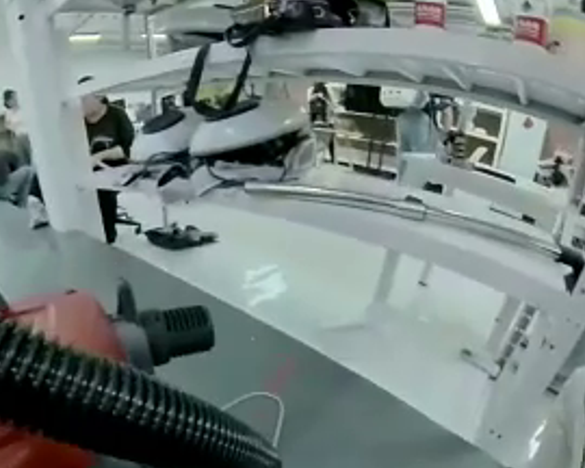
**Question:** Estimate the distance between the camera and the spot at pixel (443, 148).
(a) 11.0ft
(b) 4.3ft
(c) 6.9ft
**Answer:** b

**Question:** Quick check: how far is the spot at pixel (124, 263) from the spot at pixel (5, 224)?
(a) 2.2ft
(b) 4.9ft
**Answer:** b

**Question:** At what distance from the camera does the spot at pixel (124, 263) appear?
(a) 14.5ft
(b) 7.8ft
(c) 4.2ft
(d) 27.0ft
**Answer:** c

